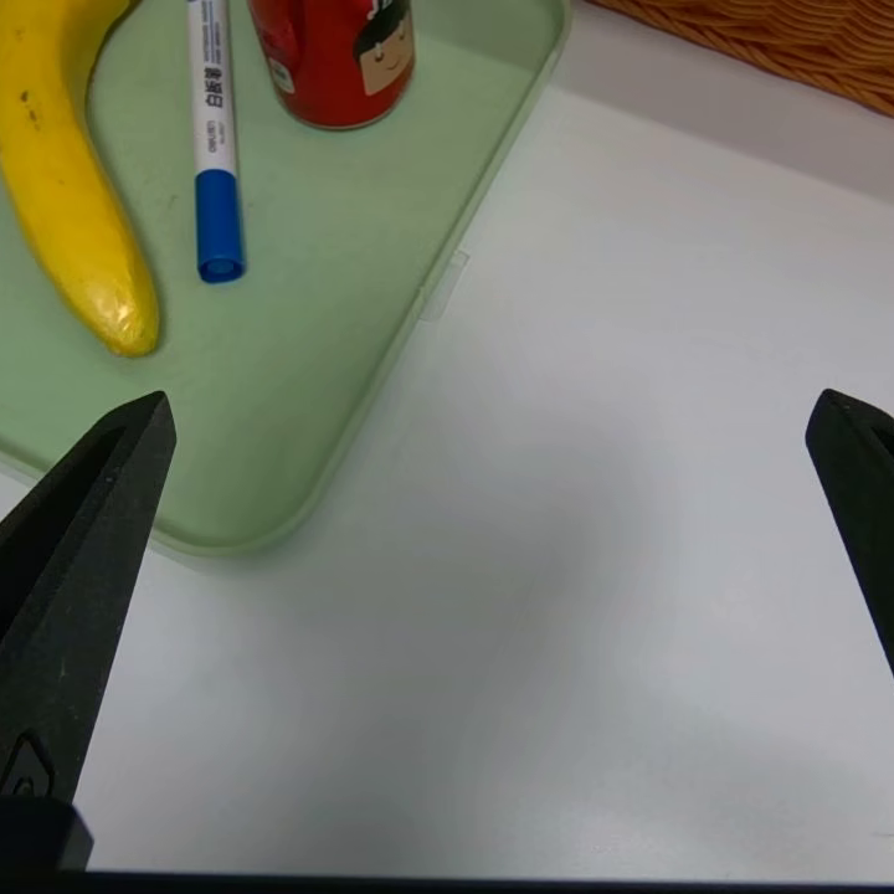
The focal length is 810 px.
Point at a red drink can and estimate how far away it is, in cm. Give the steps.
Pixel: (338, 41)
Opposite edges: (268, 64), (412, 64)
Apparent size = 412 - 268 = 144 px
True size ≈ 5.2 cm
Depth = focal length * true size / apparent size = 810 * 5.2 / 144 = 29.2 cm
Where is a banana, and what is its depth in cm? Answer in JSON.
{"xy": [78, 221], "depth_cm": 26.2}
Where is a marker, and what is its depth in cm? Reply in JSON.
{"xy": [221, 256], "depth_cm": 27.8}
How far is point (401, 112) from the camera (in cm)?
31.3
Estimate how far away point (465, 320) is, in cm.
28.4
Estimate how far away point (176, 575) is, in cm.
25.7
